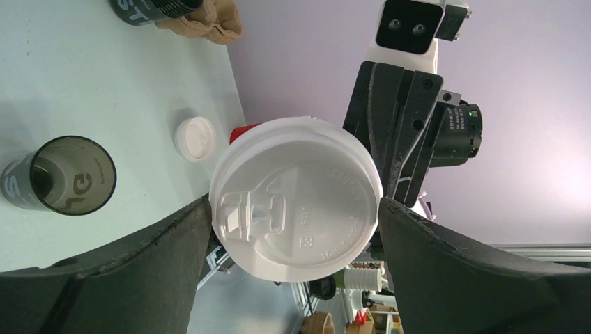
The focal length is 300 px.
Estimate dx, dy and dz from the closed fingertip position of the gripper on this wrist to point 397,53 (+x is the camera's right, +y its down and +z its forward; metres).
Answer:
(0.081, -0.109, 0.086)

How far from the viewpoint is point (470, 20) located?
657 mm

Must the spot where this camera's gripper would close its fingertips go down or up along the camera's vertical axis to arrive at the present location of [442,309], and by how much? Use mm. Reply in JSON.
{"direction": "down", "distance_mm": 22}

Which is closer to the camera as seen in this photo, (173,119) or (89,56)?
(89,56)

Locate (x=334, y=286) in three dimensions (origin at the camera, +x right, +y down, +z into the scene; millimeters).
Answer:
(142, 455, 1147)

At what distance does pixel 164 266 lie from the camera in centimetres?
9.6

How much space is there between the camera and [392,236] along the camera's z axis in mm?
126

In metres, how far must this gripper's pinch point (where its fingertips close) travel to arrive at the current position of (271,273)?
0.040

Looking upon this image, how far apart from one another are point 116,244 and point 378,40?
0.740 ft

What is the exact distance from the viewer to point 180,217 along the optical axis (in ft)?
0.375

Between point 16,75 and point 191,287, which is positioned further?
point 16,75

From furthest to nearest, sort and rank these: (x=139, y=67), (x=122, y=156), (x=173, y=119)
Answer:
(x=173, y=119), (x=139, y=67), (x=122, y=156)

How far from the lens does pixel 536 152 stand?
2.254 ft

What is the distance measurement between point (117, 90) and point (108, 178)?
0.197 m

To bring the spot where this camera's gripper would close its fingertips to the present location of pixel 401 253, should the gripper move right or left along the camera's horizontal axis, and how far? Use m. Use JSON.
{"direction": "right", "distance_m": 0.042}

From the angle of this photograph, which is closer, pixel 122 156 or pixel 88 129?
pixel 88 129

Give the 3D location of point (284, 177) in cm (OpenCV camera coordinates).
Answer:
(-0.6, 0.4, 13.8)

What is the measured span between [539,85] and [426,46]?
60.8 centimetres

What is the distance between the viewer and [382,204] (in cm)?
14.1

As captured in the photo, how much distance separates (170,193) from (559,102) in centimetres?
83.5

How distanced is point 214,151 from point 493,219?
0.724 metres

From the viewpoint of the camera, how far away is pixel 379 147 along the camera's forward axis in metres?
0.192

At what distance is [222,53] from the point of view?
0.774m

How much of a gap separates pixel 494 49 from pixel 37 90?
83.4cm

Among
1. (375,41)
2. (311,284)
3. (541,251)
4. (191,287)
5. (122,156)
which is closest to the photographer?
(191,287)

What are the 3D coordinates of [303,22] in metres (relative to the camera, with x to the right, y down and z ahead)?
(0.017, -0.382, 0.782)

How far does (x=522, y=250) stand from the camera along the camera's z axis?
75.5cm
